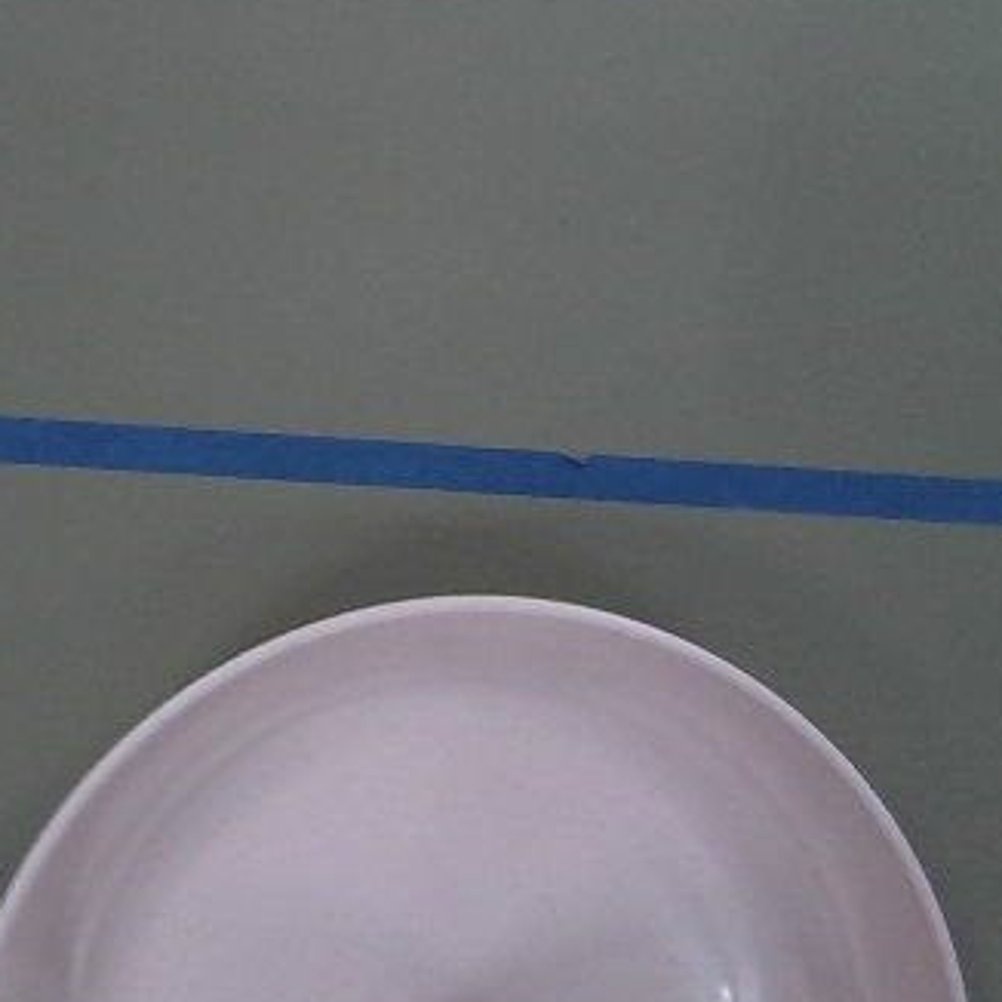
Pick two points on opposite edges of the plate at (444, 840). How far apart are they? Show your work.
Physical size ≈ 17.0 cm
Edge pixels: (38, 840), (905, 840)
Size in the image = 905 - 38 = 867 px
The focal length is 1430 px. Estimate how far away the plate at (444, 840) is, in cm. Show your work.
Depth = focal length × physical size / size in the image = 1430 × 17.0 / 867 = 28.0 cm
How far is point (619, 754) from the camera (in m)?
0.296
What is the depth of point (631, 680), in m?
0.293
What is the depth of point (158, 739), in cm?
28.0
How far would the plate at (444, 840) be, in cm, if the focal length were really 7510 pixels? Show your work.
Depth = focal length × physical size / size in the image = 7510 × 17.0 / 867 = 147.3 cm
